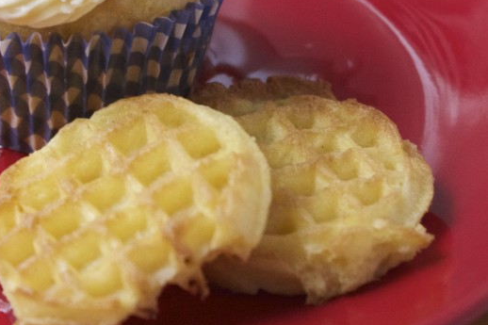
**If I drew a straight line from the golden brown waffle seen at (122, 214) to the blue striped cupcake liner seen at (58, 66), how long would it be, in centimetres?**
4.8

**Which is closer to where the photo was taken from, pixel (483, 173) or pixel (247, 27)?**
pixel (483, 173)

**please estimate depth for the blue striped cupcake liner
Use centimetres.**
36.4

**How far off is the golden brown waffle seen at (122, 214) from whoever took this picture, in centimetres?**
32.5

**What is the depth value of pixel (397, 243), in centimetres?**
32.5

